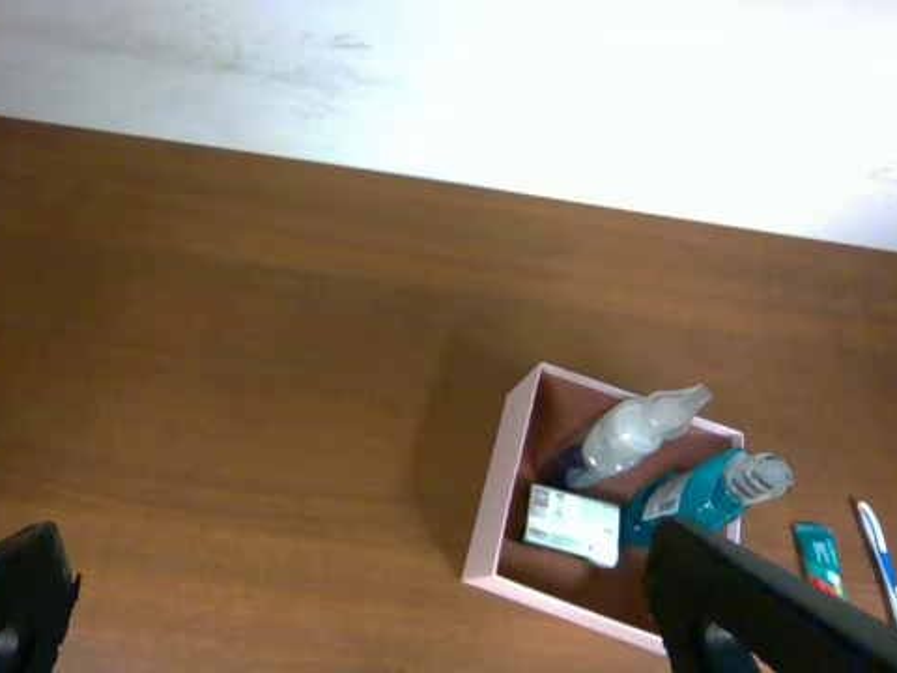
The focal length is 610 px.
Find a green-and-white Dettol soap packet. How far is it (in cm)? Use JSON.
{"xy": [570, 520], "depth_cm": 55.2}
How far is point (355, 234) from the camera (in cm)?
69.3
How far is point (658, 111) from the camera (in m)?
0.616
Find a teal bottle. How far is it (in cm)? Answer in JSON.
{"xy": [707, 496], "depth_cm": 47.5}
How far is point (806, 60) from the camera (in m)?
0.547
